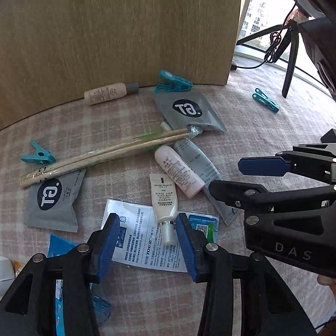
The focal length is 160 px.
[request] What does the small white tube located at [164, 201] measure across, in millimetres? A rough figure will do. Tell me briefly.
[reply] Looks like 20 mm.
[request] How far is the printed leaflet pack located at [135, 240] from me, looking through this camera, in millimetres? A rough figure will do. Tell me briefly.
[reply] Somewhere near 128 mm.
